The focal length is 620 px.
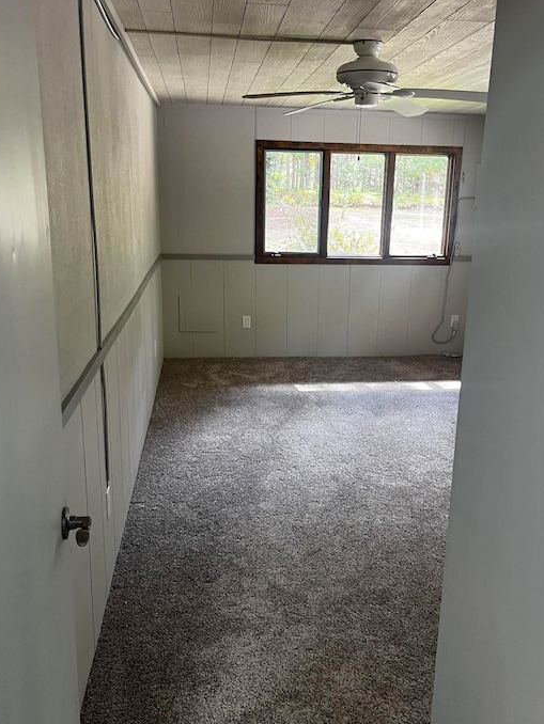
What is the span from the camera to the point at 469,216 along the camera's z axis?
6128mm

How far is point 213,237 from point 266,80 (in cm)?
190

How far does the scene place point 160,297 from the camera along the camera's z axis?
580 cm

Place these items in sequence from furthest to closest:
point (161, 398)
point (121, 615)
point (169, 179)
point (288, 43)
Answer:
point (169, 179) → point (161, 398) → point (288, 43) → point (121, 615)

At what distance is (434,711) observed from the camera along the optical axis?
1648 mm

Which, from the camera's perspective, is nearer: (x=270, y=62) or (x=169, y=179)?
(x=270, y=62)

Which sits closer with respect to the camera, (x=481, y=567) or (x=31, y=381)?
(x=31, y=381)

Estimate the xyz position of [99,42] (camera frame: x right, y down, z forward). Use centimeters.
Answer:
(-69, -129, 257)

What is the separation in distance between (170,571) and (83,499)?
31.3 inches

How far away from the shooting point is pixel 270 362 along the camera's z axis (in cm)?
607

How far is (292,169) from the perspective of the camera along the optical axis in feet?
19.5

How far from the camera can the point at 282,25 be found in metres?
2.85

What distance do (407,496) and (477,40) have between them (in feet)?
7.79

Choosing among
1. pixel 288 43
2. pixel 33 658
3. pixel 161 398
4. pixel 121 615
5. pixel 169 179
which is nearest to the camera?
pixel 33 658

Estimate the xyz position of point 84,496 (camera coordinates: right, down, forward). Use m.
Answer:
(-0.62, 0.44, 2.07)

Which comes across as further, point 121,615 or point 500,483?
point 121,615

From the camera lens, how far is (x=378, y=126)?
19.3 feet

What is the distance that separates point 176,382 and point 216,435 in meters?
1.27

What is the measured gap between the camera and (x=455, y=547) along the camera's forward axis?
1.54 meters

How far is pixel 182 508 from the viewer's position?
10.6 ft

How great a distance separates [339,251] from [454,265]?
1188mm

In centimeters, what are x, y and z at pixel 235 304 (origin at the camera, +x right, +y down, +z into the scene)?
(-35, -55, 609)

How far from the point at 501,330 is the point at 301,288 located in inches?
191
